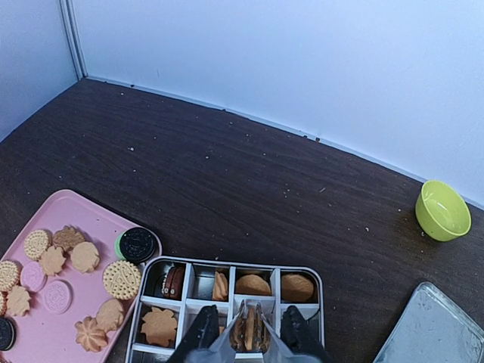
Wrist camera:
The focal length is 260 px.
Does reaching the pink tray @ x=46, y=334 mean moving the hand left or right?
left
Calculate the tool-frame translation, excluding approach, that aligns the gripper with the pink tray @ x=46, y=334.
Left 24.1 centimetres, then down 16.5 centimetres
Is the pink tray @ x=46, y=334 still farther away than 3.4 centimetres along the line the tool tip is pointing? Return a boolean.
True
